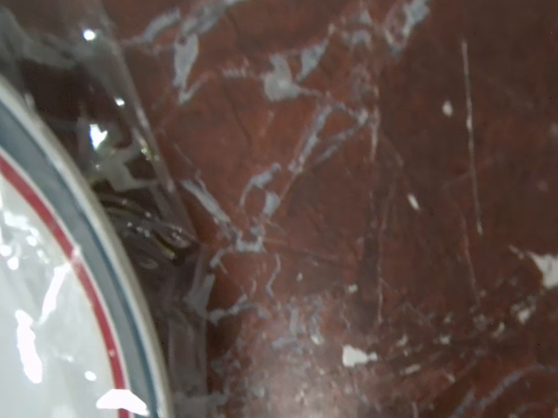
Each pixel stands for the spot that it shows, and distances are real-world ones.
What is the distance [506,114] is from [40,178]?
4.01 inches

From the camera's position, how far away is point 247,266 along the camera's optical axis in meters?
0.102

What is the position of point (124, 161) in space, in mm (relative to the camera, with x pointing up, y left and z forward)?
(10, 35, 114)

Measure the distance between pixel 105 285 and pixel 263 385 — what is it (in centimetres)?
4.2

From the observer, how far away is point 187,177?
0.351 ft

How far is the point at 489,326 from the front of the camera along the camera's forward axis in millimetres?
79

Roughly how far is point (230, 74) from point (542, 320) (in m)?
0.084

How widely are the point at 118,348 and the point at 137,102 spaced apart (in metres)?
0.054

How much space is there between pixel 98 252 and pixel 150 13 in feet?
0.168

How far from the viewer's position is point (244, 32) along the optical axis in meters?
0.098

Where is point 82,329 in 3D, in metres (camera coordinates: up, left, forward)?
(-0.029, 0.047, 0.114)

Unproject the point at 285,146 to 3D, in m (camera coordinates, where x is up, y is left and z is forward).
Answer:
(0.012, -0.002, 0.096)

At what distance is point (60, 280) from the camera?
115 mm

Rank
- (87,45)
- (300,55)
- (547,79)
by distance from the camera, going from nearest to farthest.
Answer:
1. (547,79)
2. (300,55)
3. (87,45)

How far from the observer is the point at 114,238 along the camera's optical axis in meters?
0.102

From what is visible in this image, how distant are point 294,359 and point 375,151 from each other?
50 mm

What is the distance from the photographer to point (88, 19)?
11.4 cm

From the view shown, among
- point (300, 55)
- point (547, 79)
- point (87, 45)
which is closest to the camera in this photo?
point (547, 79)

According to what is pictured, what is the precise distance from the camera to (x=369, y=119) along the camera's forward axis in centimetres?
8.8

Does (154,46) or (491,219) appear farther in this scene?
(154,46)

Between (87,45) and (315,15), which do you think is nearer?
(315,15)

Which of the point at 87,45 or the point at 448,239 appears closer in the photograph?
the point at 448,239

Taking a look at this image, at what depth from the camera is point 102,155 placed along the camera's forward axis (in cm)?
11.6
